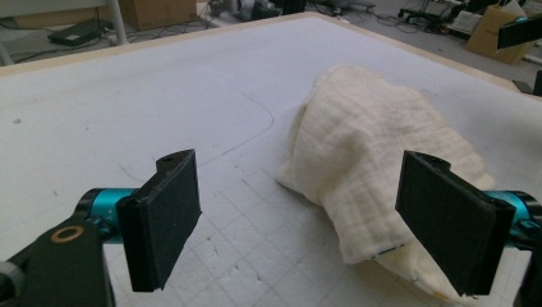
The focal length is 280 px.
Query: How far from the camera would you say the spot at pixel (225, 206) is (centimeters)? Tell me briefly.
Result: The spot at pixel (225, 206) appears at a camera distance of 19.1 centimeters.
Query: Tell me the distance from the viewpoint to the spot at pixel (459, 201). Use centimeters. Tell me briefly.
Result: Relative to the camera, the spot at pixel (459, 201) sits at a depth of 7.1 centimeters.
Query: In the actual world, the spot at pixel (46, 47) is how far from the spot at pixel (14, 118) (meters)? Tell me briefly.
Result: Going straight from the spot at pixel (46, 47) to the spot at pixel (14, 118) covers 2.014 meters.
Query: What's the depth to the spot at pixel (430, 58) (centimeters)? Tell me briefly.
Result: The spot at pixel (430, 58) sits 49.3 centimeters from the camera.
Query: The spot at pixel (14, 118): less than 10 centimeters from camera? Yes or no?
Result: No
